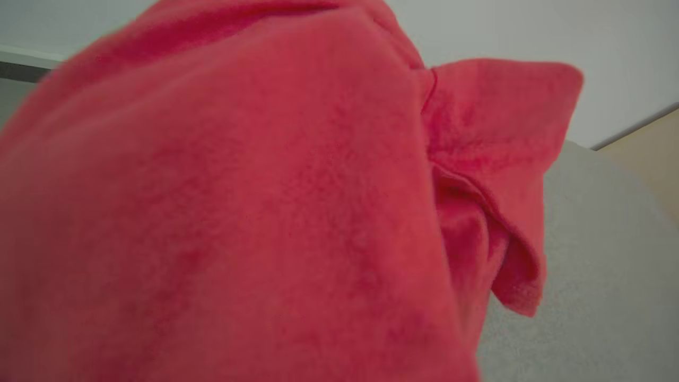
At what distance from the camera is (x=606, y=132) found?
2.022 feet

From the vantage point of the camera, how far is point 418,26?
1.339 ft

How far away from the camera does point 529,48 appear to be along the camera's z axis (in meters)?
0.442

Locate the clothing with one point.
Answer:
(238,201)

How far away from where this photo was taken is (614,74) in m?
0.473

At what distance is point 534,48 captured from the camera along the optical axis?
1.444 ft

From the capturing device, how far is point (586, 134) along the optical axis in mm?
619

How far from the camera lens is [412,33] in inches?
16.39

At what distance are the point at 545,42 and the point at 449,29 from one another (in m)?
0.180

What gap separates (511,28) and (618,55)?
0.229 m

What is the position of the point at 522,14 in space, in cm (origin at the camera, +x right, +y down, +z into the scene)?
(29.5, -31.7, 39.4)

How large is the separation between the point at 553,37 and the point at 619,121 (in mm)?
351

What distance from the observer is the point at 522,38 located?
16.90 inches

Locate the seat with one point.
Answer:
(599, 265)

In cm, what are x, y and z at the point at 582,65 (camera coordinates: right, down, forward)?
(45.8, -27.4, 45.6)
